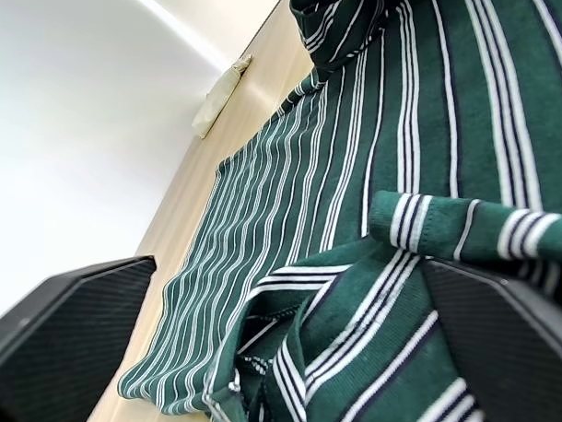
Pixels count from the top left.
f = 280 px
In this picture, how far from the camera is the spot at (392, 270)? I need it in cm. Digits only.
9.9
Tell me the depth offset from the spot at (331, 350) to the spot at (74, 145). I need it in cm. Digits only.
55.8
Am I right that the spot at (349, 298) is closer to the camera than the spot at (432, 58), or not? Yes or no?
Yes
